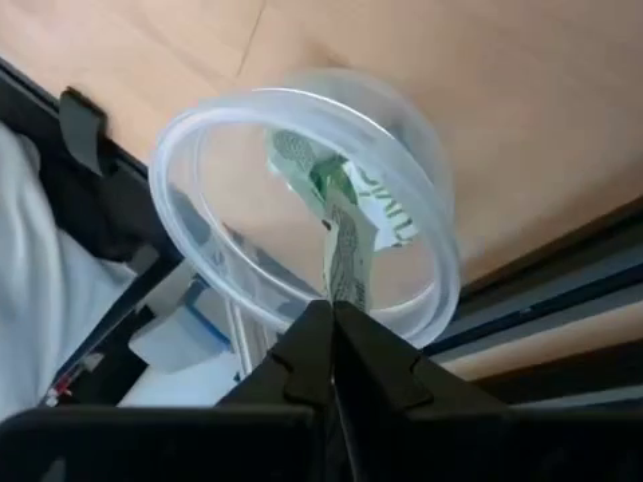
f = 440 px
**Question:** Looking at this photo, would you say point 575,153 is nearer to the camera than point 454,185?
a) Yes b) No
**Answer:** a

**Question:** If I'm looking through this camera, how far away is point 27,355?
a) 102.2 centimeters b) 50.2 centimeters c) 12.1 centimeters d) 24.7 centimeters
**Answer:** b

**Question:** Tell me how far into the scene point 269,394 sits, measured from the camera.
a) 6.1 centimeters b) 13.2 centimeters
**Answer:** a

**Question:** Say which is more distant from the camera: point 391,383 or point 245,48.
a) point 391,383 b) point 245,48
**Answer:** b

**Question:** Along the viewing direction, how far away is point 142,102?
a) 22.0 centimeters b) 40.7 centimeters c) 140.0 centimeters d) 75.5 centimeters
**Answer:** a

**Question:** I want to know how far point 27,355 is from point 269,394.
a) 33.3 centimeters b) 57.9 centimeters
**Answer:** b

